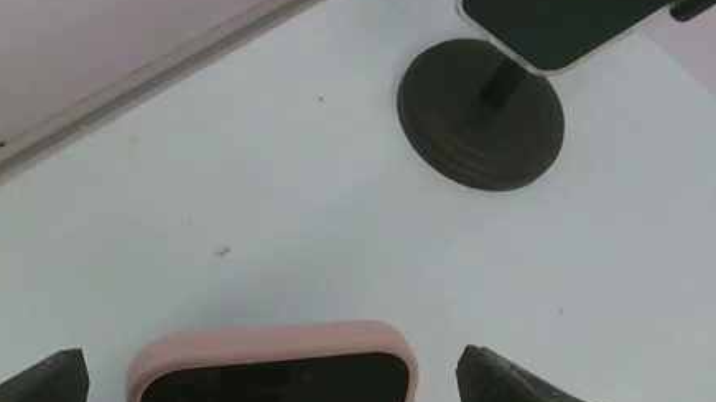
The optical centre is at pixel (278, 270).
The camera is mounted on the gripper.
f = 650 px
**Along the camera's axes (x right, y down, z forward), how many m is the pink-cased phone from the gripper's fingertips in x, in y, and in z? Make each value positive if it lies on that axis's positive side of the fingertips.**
(-0.018, 0.002, 0.010)

